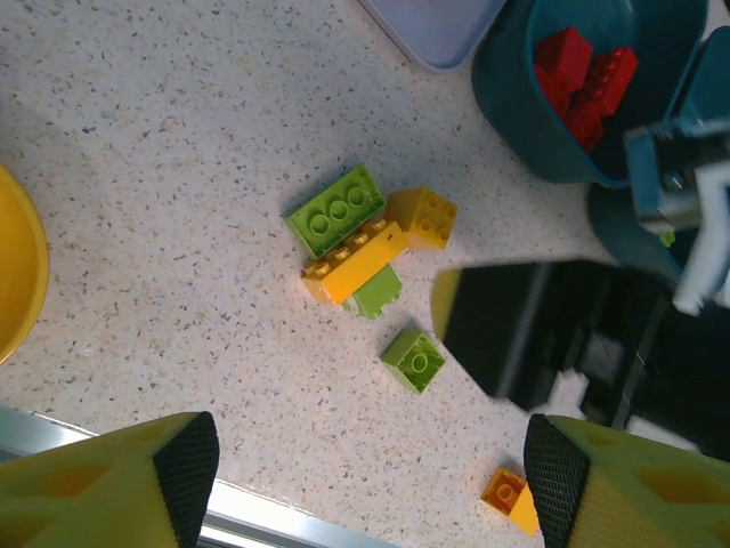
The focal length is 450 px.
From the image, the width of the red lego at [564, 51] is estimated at 4.4 cm.
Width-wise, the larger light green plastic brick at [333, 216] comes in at 3.2 cm.
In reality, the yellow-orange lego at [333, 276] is 2.9 cm wide.
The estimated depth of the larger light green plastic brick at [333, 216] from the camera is 28.2 cm.
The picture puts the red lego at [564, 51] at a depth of 34.8 cm.
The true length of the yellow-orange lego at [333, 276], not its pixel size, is 6.8 cm.
